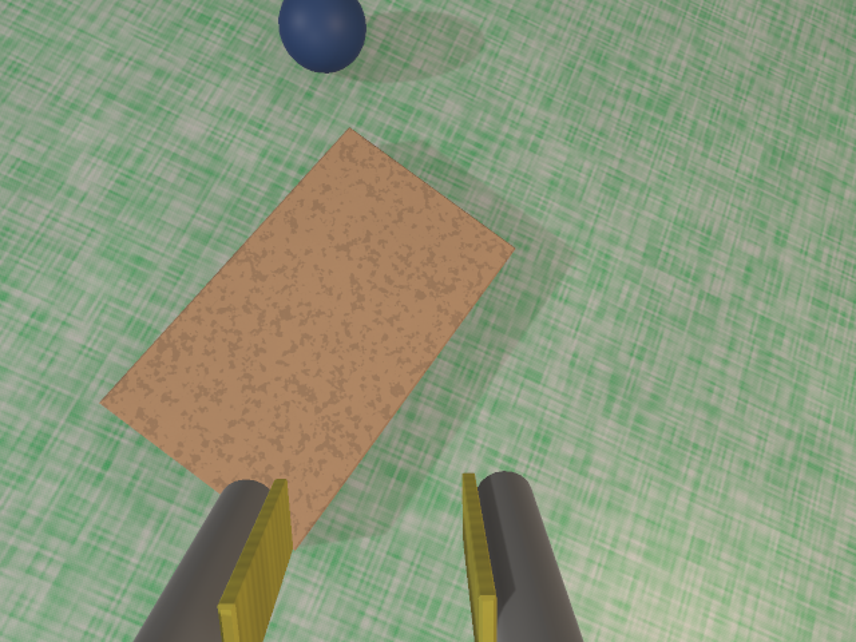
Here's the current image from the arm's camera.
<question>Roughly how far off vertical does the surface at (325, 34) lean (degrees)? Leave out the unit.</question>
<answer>42</answer>
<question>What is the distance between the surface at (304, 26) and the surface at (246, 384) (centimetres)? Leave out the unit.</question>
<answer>15.6</answer>
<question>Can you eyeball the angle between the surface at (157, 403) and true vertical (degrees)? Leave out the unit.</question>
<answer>90</answer>
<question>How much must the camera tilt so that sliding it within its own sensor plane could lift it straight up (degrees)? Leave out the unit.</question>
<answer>72</answer>
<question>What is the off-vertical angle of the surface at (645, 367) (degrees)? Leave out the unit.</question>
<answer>90</answer>
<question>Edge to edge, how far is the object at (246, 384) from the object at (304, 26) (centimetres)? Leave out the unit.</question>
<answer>3.2</answer>
